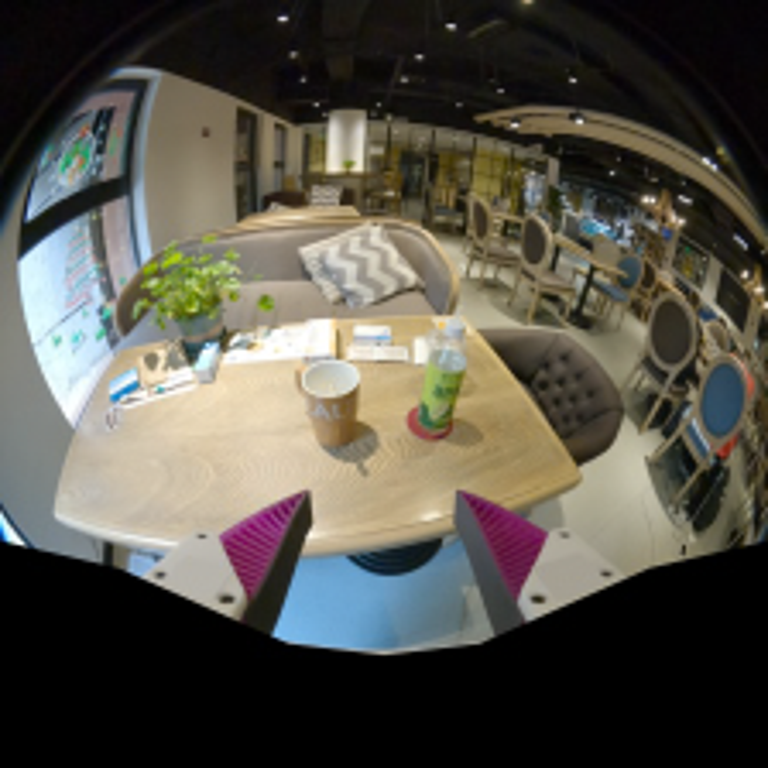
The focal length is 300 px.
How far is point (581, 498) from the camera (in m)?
1.16
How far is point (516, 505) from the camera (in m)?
0.43
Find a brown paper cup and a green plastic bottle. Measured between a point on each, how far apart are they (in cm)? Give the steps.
Brown paper cup: pixel (330, 402), depth ≈ 42.7 cm
Green plastic bottle: pixel (444, 375), depth ≈ 45.1 cm
Offset across the image ≈ 17.3 cm
Depth offset = 45.1 - 42.7 = 2.4 cm
Straight-line distance = sqrt(offset across the image^2 + depth offset^2) = sqrt(17.3^2 + 2.4^2) = 17.5 cm
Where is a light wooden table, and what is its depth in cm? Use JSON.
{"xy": [241, 461], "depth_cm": 46.2}
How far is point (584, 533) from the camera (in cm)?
101.0
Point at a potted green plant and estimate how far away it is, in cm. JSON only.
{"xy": [193, 289], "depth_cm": 56.4}
